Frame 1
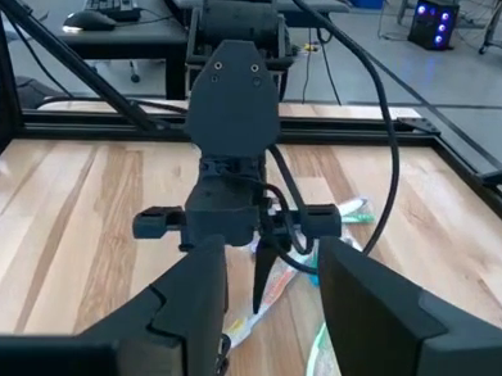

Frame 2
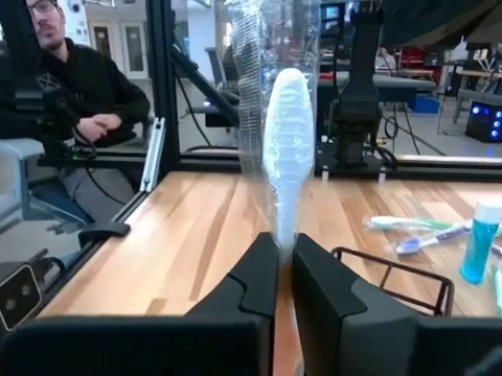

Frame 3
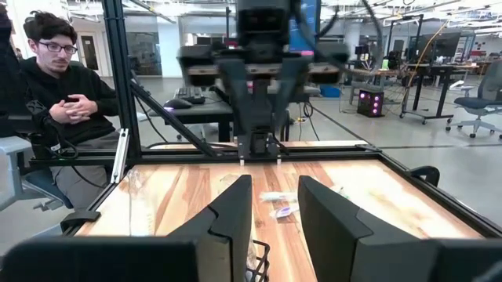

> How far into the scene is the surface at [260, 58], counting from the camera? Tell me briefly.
Roughly 27.8 cm.
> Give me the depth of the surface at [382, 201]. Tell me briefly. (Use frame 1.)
Close to 60.5 cm.
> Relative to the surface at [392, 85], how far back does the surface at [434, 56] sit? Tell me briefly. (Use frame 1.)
Approximately 82.3 cm.
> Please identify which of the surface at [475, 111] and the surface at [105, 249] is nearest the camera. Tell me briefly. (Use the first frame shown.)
The surface at [105, 249] is nearer the lens.
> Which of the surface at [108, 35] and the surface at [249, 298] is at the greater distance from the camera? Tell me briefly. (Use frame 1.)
The surface at [108, 35], by depth.
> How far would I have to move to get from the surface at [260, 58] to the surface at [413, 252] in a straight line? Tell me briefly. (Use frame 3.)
It's about 26.2 cm.
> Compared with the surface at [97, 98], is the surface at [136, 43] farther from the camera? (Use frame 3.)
yes
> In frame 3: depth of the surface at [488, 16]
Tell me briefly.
Its depth is about 436.2 cm.
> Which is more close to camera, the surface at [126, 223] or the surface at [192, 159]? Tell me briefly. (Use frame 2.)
The surface at [126, 223] is closer.
